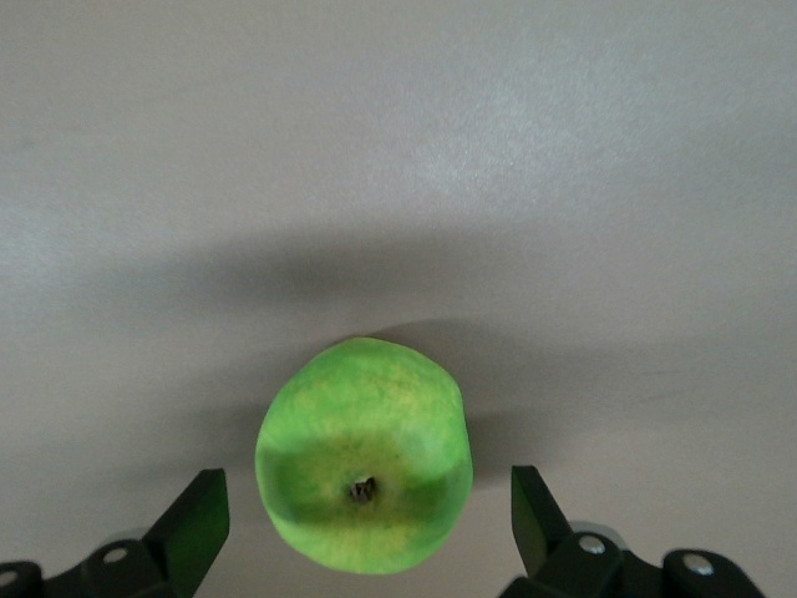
Question: camera to the apple at x=363, y=498 distance pls
(Unit: m) Round it. Answer in a sentence.
Answer: The image puts the apple at x=363, y=498 at a depth of 0.15 m.

